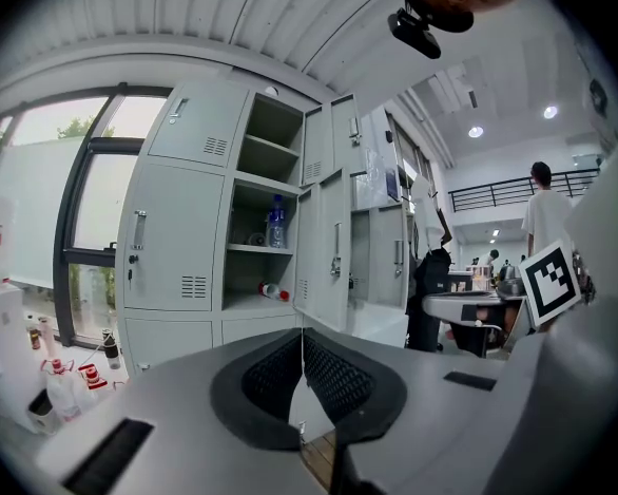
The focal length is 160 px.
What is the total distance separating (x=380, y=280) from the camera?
2.079 ft

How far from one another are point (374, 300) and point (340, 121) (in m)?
0.757

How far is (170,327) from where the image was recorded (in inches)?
13.08

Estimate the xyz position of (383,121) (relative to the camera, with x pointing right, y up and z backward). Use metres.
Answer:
(1.259, 2.097, -2.148)

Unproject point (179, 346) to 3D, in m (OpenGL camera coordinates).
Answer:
(-0.378, -0.293, -0.339)

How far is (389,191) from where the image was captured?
188.0 centimetres

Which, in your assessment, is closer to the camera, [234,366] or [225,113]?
[234,366]

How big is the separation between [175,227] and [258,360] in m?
0.477

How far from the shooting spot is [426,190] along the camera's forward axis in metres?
1.219

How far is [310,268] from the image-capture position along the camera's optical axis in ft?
1.730

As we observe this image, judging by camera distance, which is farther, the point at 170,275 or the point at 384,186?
the point at 384,186

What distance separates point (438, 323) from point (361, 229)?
1351mm

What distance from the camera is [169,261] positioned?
351 millimetres

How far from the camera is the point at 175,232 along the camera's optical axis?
1.198ft

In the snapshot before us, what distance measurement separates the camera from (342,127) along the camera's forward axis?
54.5cm

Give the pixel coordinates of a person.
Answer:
(543,207)

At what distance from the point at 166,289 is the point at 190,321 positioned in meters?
0.115

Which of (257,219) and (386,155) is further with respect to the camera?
(386,155)
